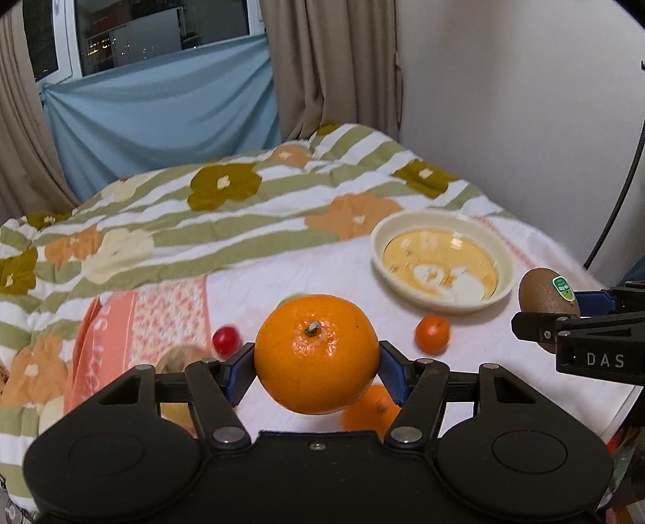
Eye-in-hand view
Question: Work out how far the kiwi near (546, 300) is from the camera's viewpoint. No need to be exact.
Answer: about 15cm

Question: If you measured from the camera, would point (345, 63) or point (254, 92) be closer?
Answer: point (345, 63)

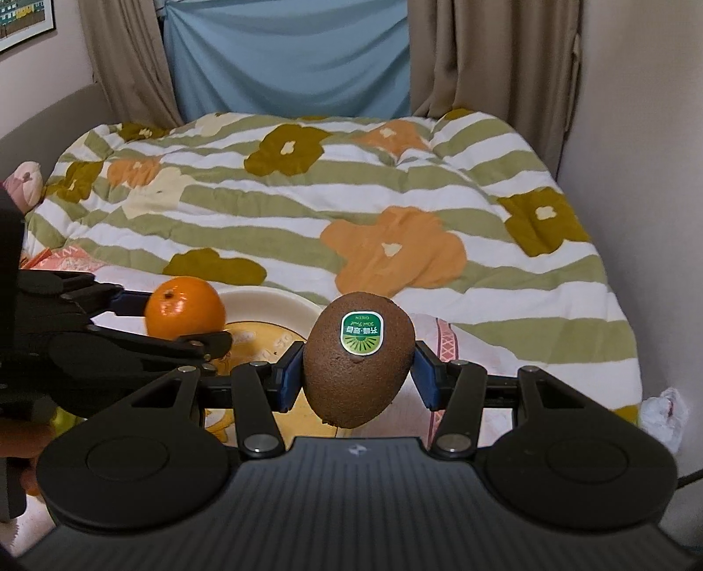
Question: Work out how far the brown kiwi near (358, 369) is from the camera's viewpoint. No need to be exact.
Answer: about 12cm

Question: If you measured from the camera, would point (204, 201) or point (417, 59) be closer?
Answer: point (204, 201)

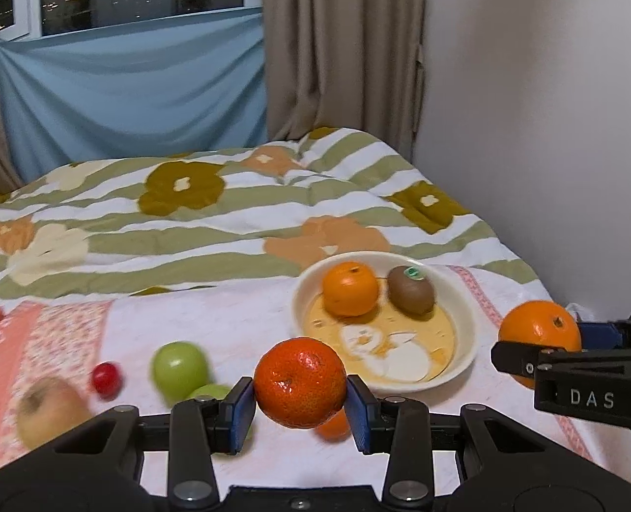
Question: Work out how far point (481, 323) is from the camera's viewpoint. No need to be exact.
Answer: about 40cm

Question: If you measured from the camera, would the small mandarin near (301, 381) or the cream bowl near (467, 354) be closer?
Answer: the small mandarin

